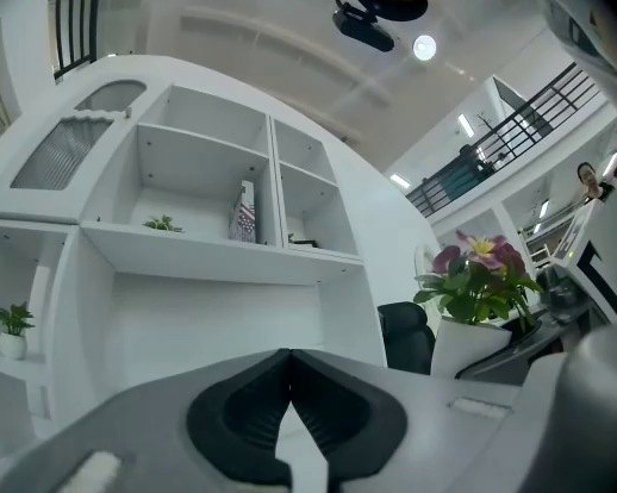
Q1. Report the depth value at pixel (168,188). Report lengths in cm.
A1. Roughly 50.4 centimeters from the viewpoint.

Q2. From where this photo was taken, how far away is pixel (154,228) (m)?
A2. It's roughly 0.310 meters from the lens.

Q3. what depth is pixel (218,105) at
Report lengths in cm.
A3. Close to 55.3 centimeters.

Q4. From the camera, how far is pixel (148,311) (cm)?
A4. Its depth is about 36.5 centimeters.

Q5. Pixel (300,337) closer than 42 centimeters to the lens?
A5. no

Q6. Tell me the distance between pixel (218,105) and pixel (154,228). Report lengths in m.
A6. Best guess: 0.566 meters.

